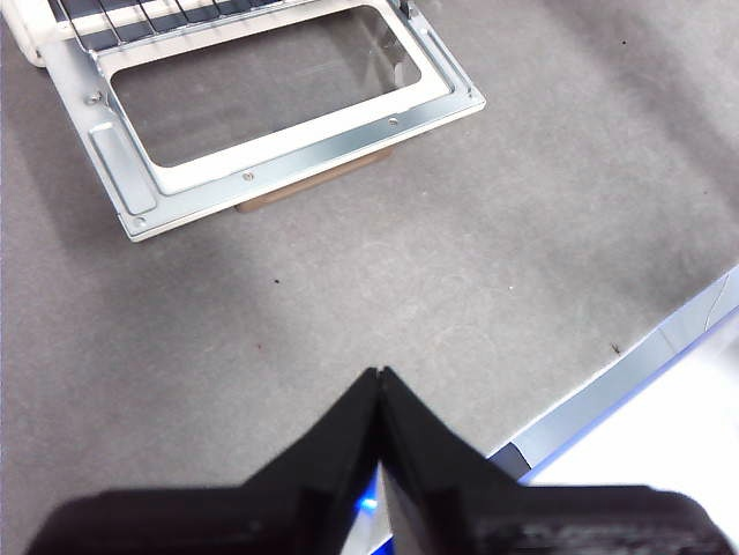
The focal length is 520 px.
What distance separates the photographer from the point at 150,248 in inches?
14.58

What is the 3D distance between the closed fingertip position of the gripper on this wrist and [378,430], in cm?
1.2

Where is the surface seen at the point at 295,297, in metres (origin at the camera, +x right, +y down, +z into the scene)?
(-0.060, 0.014, 0.380)

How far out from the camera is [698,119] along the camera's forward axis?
54.4cm

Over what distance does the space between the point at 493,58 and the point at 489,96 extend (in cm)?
4.8

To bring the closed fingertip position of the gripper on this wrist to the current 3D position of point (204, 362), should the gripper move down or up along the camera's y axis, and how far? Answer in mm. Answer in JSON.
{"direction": "down", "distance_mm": 26}

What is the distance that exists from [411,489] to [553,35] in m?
0.566

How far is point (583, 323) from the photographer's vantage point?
16.74 inches

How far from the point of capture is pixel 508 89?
0.500 metres

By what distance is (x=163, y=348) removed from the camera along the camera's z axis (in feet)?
1.140

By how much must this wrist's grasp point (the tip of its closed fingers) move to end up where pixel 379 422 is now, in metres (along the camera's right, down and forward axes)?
(-0.001, 0.001, -0.012)

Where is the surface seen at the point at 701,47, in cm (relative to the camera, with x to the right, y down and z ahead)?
(36.3, -25.9, 58.9)

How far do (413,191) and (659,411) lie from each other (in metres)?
0.261

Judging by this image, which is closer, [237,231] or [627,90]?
[237,231]

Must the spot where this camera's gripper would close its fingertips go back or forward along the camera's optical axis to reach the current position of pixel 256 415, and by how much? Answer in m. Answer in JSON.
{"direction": "forward", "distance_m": 0.222}

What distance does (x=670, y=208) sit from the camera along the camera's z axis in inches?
19.35

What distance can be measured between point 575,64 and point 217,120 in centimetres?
35.8

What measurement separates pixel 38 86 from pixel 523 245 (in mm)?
398

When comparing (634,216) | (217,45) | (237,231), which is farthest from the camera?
(634,216)

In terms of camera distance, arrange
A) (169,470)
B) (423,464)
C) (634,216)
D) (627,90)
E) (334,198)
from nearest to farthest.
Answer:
(423,464), (169,470), (334,198), (634,216), (627,90)

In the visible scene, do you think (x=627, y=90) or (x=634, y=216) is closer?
(x=634, y=216)

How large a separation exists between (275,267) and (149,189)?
0.099 m

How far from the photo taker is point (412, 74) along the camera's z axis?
48.1 centimetres

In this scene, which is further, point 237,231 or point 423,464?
point 237,231

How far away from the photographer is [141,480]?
31.8cm

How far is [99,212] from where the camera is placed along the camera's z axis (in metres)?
0.372

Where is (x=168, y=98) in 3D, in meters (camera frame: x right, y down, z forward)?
(-0.166, -0.142, 0.417)
